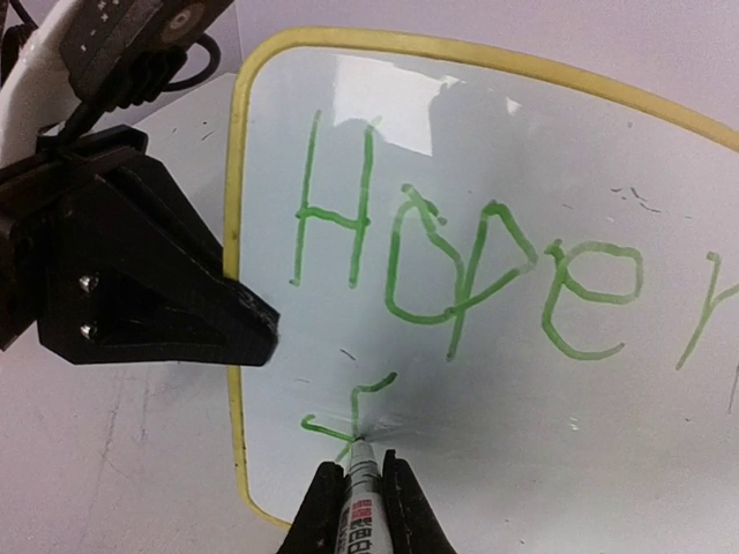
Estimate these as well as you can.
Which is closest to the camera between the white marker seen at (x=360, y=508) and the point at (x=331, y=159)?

white marker seen at (x=360, y=508)

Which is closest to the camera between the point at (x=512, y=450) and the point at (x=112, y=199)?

point at (x=112, y=199)

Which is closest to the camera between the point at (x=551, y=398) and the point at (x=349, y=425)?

point at (x=551, y=398)

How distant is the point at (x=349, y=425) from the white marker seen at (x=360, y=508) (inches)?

3.0

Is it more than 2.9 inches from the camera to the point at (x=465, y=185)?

yes

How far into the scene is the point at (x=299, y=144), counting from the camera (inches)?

4.4

